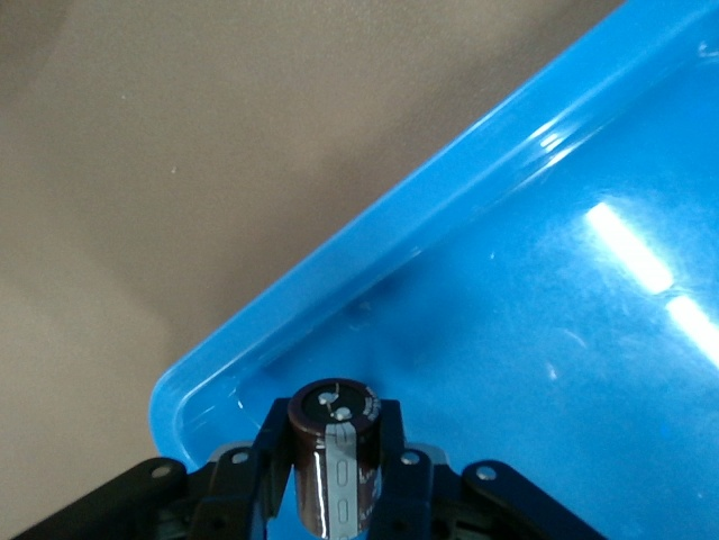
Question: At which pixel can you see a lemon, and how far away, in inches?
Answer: no lemon visible

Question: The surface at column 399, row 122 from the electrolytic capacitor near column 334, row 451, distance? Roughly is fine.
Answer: 4 inches

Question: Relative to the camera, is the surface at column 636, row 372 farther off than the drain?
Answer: not in frame

